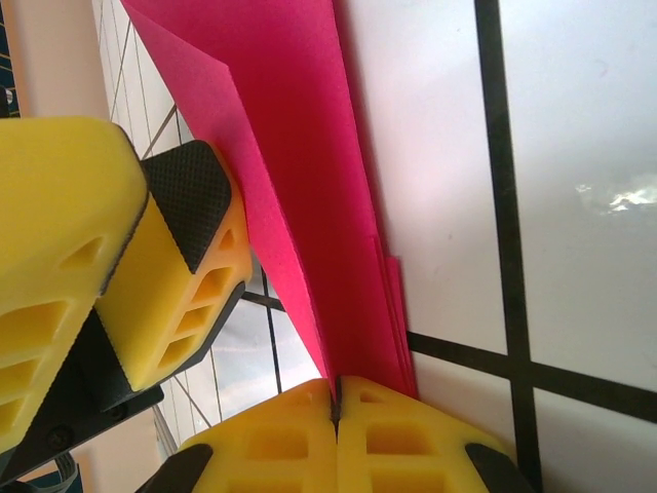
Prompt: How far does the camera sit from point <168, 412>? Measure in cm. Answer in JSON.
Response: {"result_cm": 46.7}

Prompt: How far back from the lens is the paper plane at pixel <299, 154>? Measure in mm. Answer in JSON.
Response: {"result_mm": 82}

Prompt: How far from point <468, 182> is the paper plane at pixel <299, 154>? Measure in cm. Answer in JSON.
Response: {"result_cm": 3.4}

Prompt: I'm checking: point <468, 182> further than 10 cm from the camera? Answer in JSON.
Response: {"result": false}

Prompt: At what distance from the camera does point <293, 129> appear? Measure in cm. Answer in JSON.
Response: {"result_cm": 8.2}

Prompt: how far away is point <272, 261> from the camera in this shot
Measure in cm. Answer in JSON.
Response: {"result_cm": 9.4}

